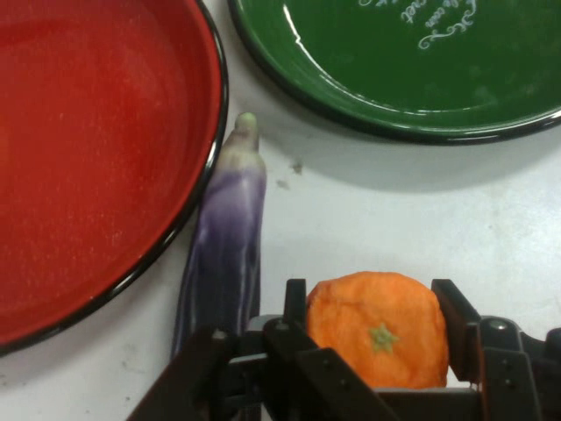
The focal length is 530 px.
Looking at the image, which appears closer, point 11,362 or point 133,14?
point 11,362

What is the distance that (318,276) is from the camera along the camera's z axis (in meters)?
0.245

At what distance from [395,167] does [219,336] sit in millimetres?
158

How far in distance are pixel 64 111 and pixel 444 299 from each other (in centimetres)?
22.5

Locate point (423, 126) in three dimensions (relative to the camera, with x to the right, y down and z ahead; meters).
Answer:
(0.062, -0.036, 0.231)

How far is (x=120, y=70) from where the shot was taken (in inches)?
11.58

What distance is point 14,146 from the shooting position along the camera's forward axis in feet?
0.932

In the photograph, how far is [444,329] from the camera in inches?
6.18

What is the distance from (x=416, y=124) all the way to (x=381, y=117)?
0.61 inches

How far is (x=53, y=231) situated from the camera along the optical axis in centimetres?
26.4

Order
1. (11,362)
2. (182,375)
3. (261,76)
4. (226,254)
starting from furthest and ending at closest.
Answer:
(261,76), (11,362), (226,254), (182,375)

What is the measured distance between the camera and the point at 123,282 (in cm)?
21.5

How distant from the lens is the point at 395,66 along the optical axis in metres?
0.279

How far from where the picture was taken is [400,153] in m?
0.264

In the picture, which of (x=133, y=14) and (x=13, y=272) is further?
(x=133, y=14)

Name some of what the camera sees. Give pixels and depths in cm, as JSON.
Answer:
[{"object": "red plate", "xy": [97, 157], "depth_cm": 27.7}, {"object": "purple eggplant", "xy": [224, 238], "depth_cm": 22.5}, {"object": "green plate", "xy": [413, 79], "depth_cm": 27.5}, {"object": "orange fruit", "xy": [378, 331], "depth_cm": 15.5}]

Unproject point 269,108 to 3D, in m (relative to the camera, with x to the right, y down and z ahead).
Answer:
(-0.006, -0.054, 0.280)

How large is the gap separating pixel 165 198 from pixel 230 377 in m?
0.147
